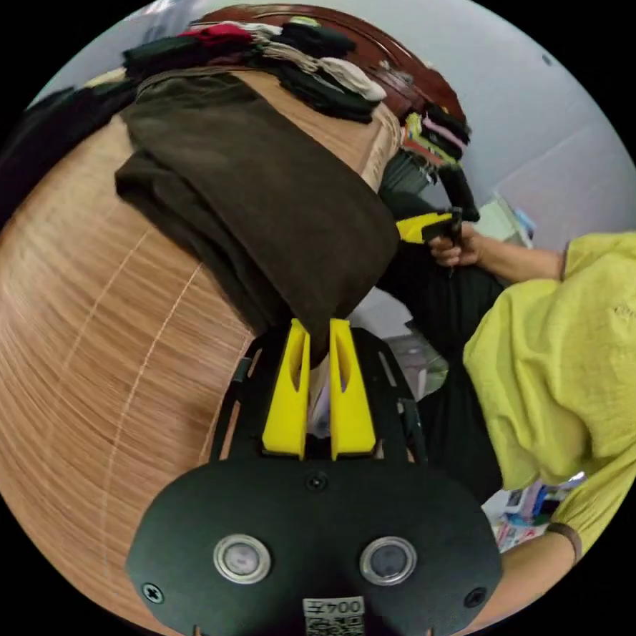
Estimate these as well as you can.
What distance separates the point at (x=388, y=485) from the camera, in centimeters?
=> 4.3 cm.
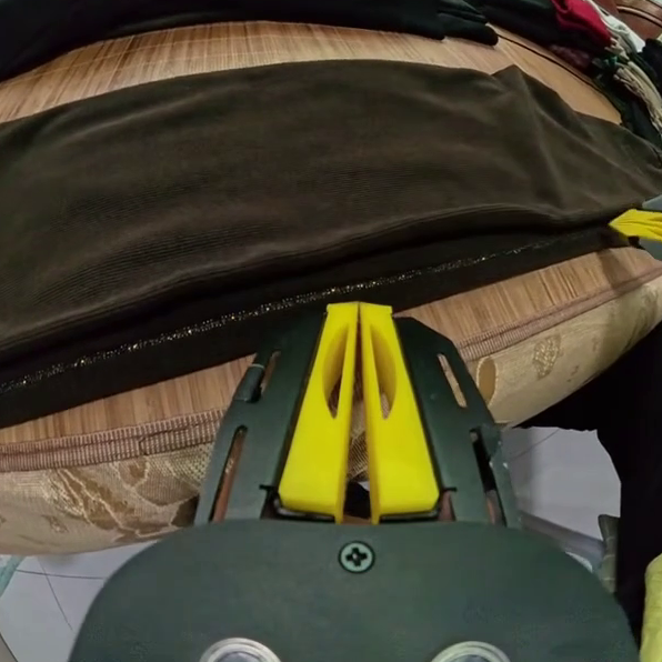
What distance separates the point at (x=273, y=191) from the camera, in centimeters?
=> 23.4 cm.
